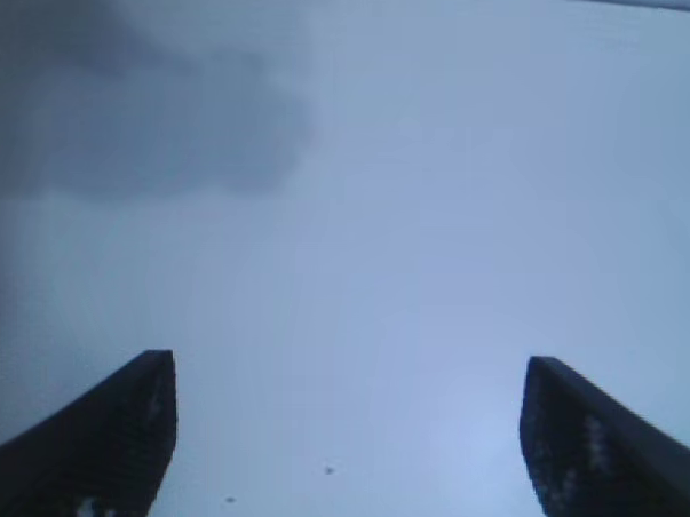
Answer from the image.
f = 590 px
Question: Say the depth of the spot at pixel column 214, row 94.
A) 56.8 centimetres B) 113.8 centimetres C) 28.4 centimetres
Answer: C

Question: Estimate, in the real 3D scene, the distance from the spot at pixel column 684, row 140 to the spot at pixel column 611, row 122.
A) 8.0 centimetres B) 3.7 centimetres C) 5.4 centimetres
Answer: B

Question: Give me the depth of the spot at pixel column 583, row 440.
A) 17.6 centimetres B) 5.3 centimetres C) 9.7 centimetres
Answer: C

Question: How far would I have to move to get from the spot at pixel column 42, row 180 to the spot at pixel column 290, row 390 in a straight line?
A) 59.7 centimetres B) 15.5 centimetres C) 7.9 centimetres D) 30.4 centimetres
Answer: B

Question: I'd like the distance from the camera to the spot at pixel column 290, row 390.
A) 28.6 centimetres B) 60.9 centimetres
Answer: A

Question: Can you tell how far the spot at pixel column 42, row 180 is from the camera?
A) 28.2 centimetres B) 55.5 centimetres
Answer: A

